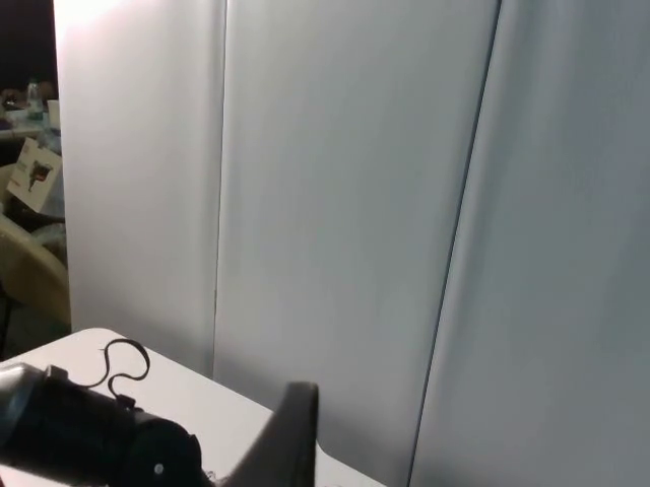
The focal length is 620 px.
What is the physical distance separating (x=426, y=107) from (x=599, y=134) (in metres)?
0.19

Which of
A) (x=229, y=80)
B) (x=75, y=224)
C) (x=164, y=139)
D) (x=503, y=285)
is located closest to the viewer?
(x=503, y=285)

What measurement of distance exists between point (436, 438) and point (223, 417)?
12.43 inches

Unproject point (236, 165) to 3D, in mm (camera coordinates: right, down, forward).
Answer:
(-131, -143, 925)

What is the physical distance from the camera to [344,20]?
75.3cm

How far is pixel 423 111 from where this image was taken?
723 millimetres

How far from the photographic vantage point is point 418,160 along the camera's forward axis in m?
0.74

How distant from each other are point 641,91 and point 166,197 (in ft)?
2.37

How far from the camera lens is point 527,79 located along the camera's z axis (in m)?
0.65

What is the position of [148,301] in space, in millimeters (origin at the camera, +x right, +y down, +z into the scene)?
(-324, 75, 1147)

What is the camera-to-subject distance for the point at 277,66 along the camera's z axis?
82.9 cm

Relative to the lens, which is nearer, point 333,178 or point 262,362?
point 333,178

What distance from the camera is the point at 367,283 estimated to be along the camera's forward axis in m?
0.84

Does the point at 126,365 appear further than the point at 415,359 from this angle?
Yes

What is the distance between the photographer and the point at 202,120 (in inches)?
36.97

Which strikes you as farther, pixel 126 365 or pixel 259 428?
pixel 126 365

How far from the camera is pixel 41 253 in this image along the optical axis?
2189mm

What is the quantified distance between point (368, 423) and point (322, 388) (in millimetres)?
89

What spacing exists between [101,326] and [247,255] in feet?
1.51

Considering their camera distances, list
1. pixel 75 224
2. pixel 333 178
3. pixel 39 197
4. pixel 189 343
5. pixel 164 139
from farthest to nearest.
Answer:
pixel 39 197 → pixel 75 224 → pixel 189 343 → pixel 164 139 → pixel 333 178

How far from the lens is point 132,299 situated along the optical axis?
1.17 m

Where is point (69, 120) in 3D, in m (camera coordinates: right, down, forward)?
(-0.457, -0.254, 1.122)

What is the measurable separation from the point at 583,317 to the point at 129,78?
0.77 meters
